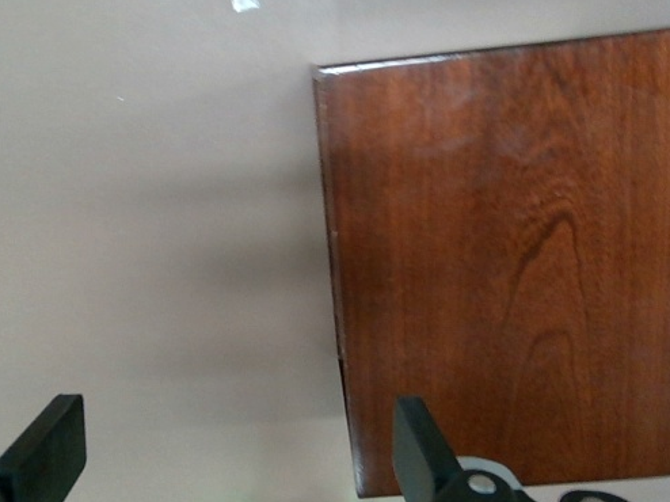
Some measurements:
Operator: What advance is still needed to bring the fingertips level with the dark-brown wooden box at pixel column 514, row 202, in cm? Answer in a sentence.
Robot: Looking down the gripper's axis, the fingertips are behind the dark-brown wooden box at pixel column 514, row 202 by 19.7cm.
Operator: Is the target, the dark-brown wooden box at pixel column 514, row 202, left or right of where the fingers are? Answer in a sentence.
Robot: With respect to the fingers, the dark-brown wooden box at pixel column 514, row 202 is located on the right.
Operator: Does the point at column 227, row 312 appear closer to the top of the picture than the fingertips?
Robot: Yes.
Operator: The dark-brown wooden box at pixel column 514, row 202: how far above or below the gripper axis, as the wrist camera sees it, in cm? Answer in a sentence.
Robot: Seen from the wrist camera, the dark-brown wooden box at pixel column 514, row 202 sits off the gripper axis vertically, at 5.0cm up.
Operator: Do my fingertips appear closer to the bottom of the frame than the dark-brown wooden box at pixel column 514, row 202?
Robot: Yes.
